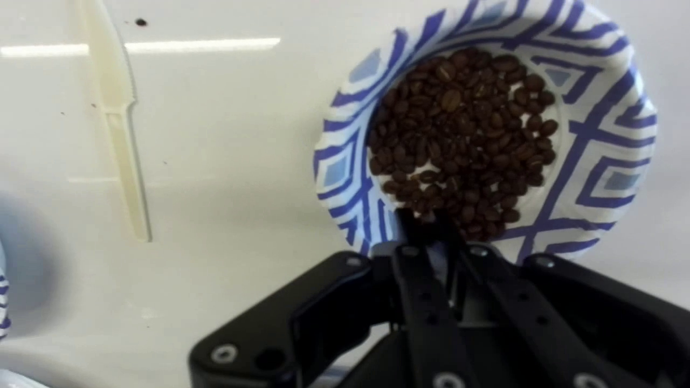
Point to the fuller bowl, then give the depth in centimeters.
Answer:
(604, 161), 19.1 centimeters

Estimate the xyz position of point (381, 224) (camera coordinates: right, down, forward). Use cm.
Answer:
(1.8, 1.6, 21.4)

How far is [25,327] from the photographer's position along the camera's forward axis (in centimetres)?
28.7

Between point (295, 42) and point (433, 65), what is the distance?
0.218 ft

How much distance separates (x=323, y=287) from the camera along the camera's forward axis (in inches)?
4.20

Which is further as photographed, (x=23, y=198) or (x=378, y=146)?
(x=23, y=198)

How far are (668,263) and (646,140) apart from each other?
0.412ft

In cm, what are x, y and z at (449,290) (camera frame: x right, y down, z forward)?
(3.5, 3.3, 13.5)

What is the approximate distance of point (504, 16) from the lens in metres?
0.152

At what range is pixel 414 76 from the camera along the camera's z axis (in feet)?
0.610

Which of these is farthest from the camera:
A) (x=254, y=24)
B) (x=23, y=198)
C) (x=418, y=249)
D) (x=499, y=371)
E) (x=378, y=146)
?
(x=23, y=198)

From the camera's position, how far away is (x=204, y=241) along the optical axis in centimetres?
24.7

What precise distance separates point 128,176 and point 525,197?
225 mm

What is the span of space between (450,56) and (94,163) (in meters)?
0.200

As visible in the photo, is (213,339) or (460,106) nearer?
(213,339)

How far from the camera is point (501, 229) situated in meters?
0.226

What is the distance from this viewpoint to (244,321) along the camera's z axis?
94mm

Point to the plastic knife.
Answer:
(118,122)

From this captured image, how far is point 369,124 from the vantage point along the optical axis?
19.6 cm
